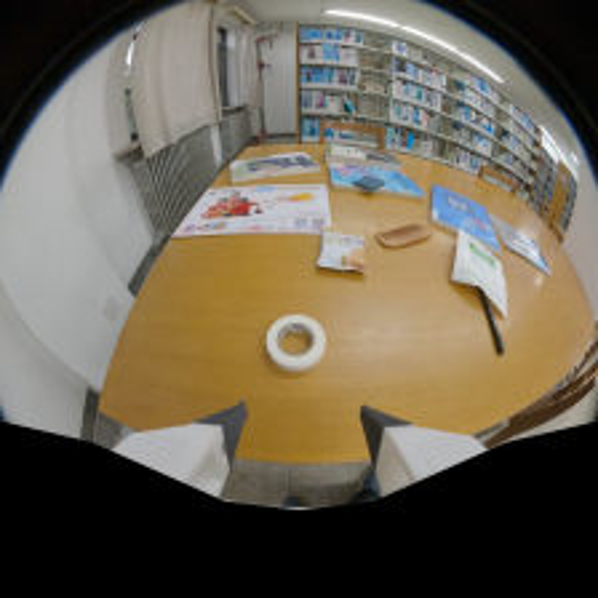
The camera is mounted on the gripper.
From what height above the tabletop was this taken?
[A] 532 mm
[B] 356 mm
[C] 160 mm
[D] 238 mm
D
